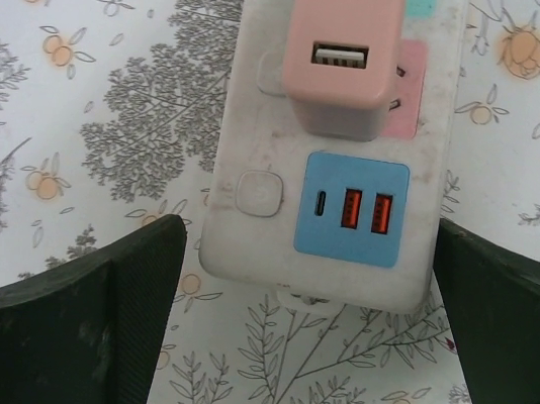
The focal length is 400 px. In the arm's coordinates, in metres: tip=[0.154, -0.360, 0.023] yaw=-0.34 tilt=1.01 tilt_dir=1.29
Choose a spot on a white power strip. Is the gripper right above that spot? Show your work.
White power strip: pixel (257, 198)
Where the gripper would land: (304, 224)
Offset right in the picture: about -0.011 m
Offset up in the picture: about 0.008 m
Picture right, in the arm's axes = (cos(yaw), sin(yaw)) = (cos(-0.34), sin(-0.34)) = (0.943, -0.333)
Picture up, in the arm's axes = (-sin(yaw), cos(yaw)) = (0.333, 0.943)
Move = offset right * picture right + offset up * picture up = -0.011 * (0.943, -0.333) + 0.008 * (0.333, 0.943) = (-0.008, 0.011) m
Goal = tip + move = (0.154, -0.360) + (-0.008, 0.011) = (0.146, -0.349) m
Distance to move = sqrt((-0.008)^2 + 0.011^2) = 0.014 m
Lined up (within 0.02 m)? 0.014 < 0.02, so yes
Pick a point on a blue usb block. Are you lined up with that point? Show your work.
Blue usb block: pixel (353, 198)
Where the gripper would land: (304, 224)
Offset right in the picture: about 0.018 m
Offset up in the picture: about 0.007 m
Picture right, in the arm's axes = (cos(yaw), sin(yaw)) = (cos(-0.34), sin(-0.34)) = (0.943, -0.333)
Picture up, in the arm's axes = (-sin(yaw), cos(yaw)) = (0.333, 0.943)
Move = offset right * picture right + offset up * picture up = 0.018 * (0.943, -0.333) + 0.007 * (0.333, 0.943) = (0.019, 0.001) m
Goal = tip + move = (0.154, -0.360) + (0.019, 0.001) = (0.173, -0.359) m
Distance to move = sqrt(0.019^2 + 0.001^2) = 0.019 m
Lined up (within 0.02 m)? 0.019 < 0.02, so yes
